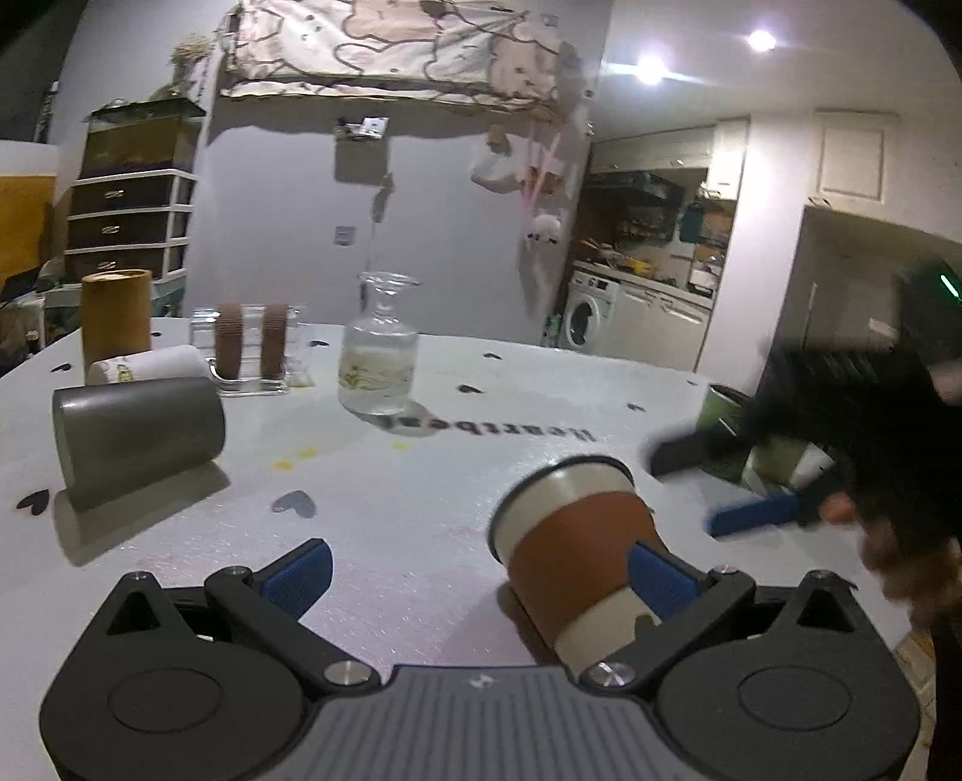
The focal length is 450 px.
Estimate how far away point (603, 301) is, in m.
2.86
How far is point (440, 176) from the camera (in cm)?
110.3
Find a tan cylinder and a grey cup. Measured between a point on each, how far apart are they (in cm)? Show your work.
Tan cylinder: at (566, 530), depth ≈ 18.3 cm
Grey cup: at (121, 437), depth ≈ 19.4 cm
Gap across the image ≈ 24.1 cm
Depth gap = 19.4 − 18.3 = 1.1 cm
Total distance = √(gap across the image² + depth gap²) = √(24.1² + 1.1²) = 24.1 cm
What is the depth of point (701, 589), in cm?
9.6
